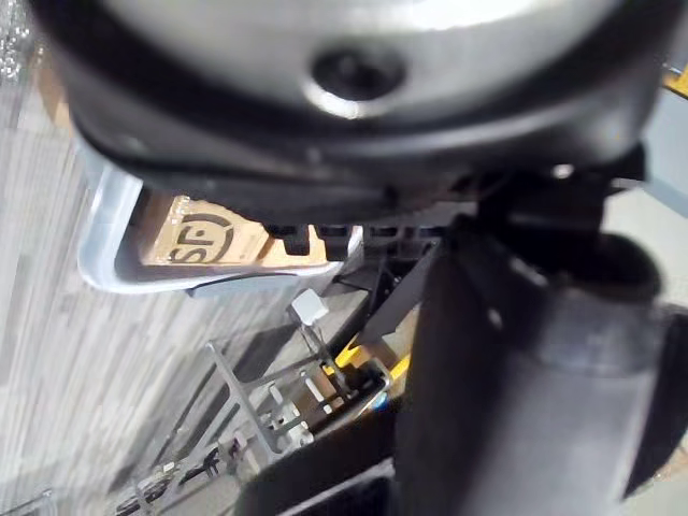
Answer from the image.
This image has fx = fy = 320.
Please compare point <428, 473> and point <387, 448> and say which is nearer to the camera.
point <428, 473>
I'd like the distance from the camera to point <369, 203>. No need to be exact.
about 6 centimeters
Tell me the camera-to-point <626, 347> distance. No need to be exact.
about 4 centimeters
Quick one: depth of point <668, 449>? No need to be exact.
about 7 centimeters
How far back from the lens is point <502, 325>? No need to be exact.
about 5 centimeters
